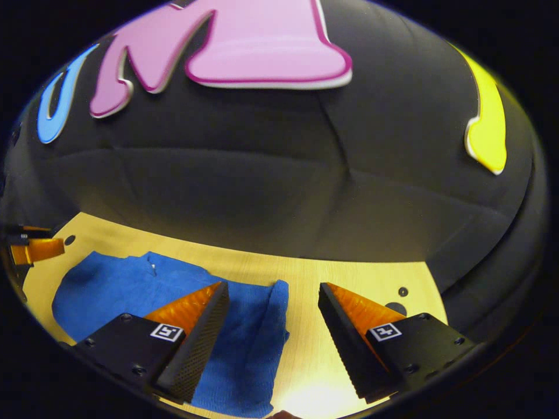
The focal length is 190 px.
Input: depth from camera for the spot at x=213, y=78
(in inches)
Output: The depth is 5.3 in.
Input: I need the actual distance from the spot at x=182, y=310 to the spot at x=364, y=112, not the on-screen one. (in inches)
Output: The distance is about 10.0 in.
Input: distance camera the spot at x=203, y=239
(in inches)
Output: 14.8 in.
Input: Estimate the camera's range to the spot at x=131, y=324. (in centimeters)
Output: It's roughly 5.2 cm from the lens.
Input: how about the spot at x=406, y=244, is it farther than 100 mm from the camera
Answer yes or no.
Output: Yes
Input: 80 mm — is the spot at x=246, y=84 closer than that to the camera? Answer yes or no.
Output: No
